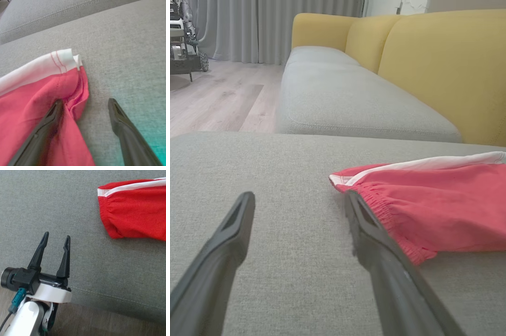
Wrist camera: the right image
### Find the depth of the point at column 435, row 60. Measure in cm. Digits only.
101

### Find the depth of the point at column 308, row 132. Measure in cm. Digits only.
64

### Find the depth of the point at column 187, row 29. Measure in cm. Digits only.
228

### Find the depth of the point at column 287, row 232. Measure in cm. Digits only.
23

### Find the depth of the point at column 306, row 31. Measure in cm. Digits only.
263

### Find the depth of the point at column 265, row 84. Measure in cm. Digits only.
236

